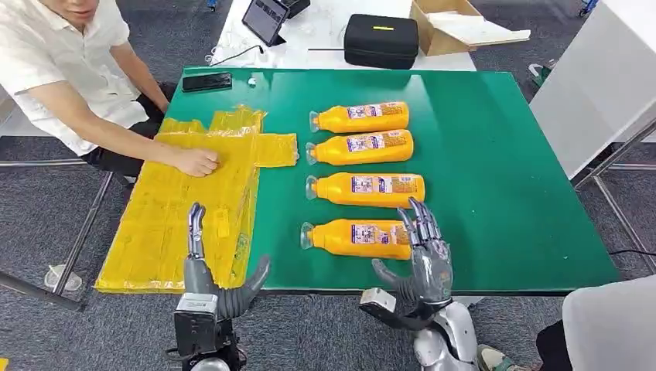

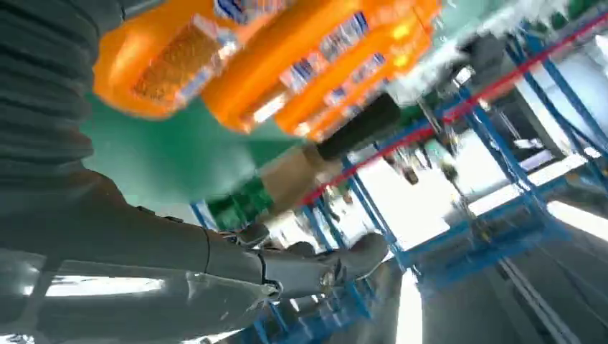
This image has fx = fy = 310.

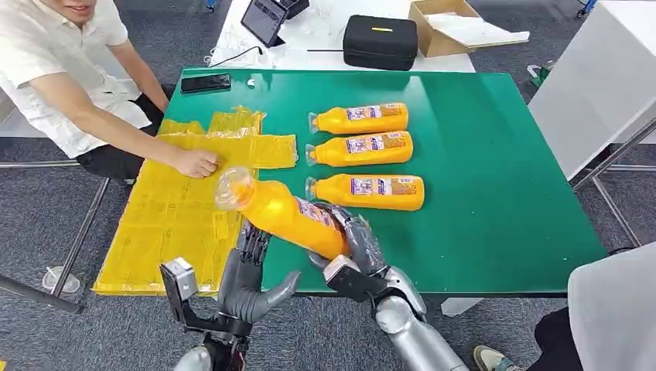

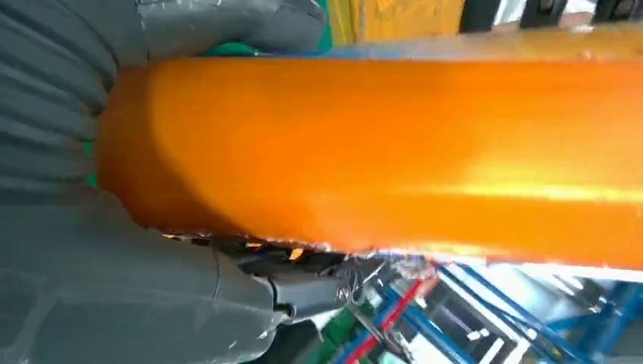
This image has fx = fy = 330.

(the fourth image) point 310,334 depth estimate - 893mm
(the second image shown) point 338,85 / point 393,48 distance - 91mm
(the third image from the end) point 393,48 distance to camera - 425mm
